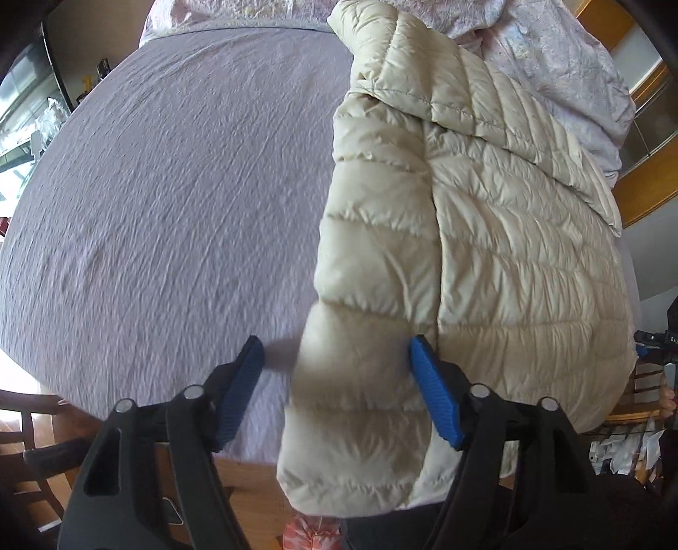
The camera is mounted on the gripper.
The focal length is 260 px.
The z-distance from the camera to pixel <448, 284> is 12.8 centimetres.
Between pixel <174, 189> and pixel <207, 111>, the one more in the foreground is pixel <174, 189>.
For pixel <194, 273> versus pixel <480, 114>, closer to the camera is pixel <194, 273>.
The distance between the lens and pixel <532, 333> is 13.5 centimetres.
